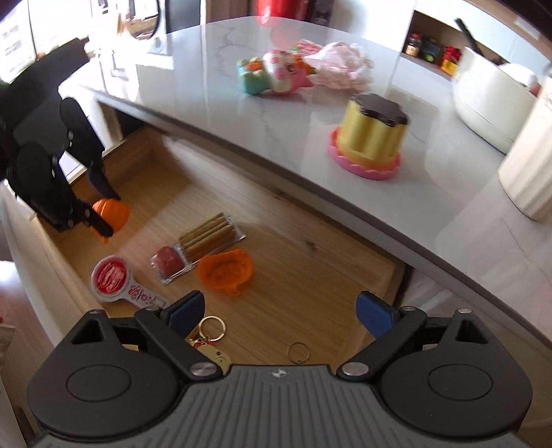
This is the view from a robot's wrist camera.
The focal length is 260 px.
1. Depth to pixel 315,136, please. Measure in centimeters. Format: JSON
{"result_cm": 18.9}
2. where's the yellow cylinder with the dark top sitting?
on the countertop
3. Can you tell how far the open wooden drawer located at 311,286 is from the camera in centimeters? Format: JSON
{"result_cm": 30.8}
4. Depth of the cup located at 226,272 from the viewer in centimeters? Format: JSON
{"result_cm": 29.8}
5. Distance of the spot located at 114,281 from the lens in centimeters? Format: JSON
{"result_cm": 26.0}
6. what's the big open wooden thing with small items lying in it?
It's an open drawer.
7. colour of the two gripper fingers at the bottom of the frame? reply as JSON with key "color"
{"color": "black"}
